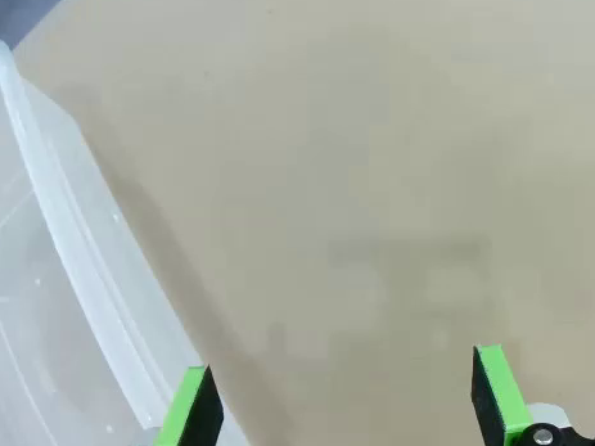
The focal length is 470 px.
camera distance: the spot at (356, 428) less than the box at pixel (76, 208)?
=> No
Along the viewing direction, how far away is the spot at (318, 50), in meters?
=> 0.270 m
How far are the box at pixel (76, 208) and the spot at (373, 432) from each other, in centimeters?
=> 18.7 cm
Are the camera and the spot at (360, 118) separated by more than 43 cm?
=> No
